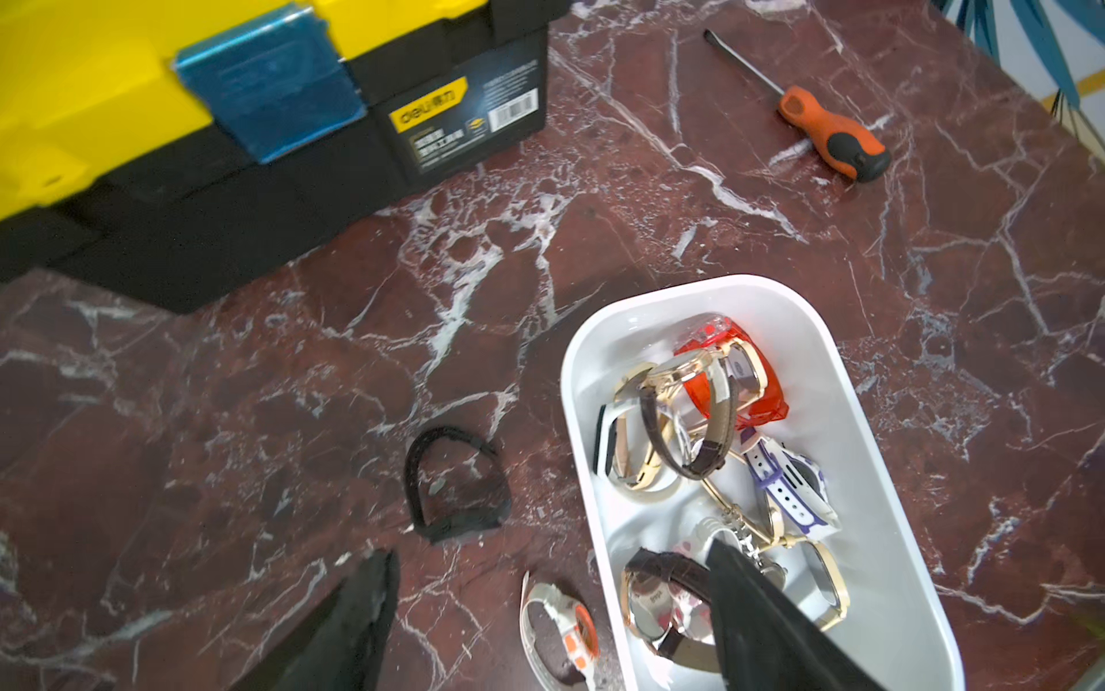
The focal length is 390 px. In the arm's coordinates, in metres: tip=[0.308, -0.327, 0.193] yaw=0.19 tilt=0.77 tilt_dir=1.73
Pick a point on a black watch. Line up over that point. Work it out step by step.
Black watch: at (457, 484)
Going straight down, the gripper lands at: (544, 503)
Gap right in the picture: about -0.060 m
Gap up in the picture: about 0.012 m
Picture right, in the arm's axes = (cos(yaw), sin(yaw)) = (cos(0.19), sin(0.19)) = (0.982, 0.189)
Picture up, in the arm's axes = (-sin(yaw), cos(yaw)) = (-0.189, 0.982)
Move = gap right * picture right + gap up * picture up = -0.060 * (0.982, 0.189) + 0.012 * (-0.189, 0.982) = (-0.061, 0.000) m
Target = tip + move = (0.308, -0.327) + (-0.061, 0.000) = (0.247, -0.327) m
Distance to move = sqrt((-0.061)^2 + 0.000^2) = 0.061 m
Lined up already (within 0.02 m)? 0.061 >= 0.02, so no
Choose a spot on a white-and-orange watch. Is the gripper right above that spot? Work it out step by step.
White-and-orange watch: at (565, 627)
Going straight down, the gripper lands at: (544, 503)
Gap right in the picture: about 0.013 m
Gap up in the picture: about -0.061 m
Picture right, in the arm's axes = (cos(yaw), sin(yaw)) = (cos(0.19), sin(0.19)) = (0.982, 0.189)
Picture up, in the arm's axes = (-sin(yaw), cos(yaw)) = (-0.189, 0.982)
Move = gap right * picture right + gap up * picture up = 0.013 * (0.982, 0.189) + (-0.061) * (-0.189, 0.982) = (0.024, -0.057) m
Target = tip + move = (0.308, -0.327) + (0.024, -0.057) = (0.332, -0.384) m
Distance to move = sqrt(0.024^2 + (-0.057)^2) = 0.062 m
Lined up (within 0.02 m)? 0.062 >= 0.02, so no
